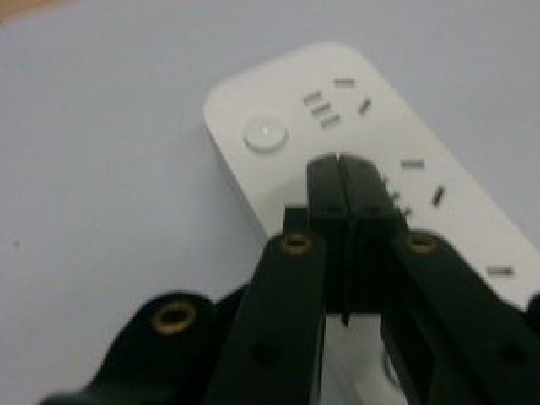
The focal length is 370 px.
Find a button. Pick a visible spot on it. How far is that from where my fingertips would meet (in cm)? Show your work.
Where the fingertips would meet: at (328, 186), depth ≈ 10.8 cm
Button: at (265, 134), depth ≈ 12.7 cm
Ahead = object depth - fingertip depth = 12.7 - 10.8 = 1.9 cm
Right of the fingertips ≈ -2.1 cm
Down from the fingertips ≈ -1.9 cm
Distance = √(ahead² + right² + down²) = √(1.9² + (-2.1)² + (-1.9)²) = 3.4 cm
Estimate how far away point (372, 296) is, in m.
0.09
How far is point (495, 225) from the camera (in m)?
0.11
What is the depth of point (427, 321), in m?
0.06
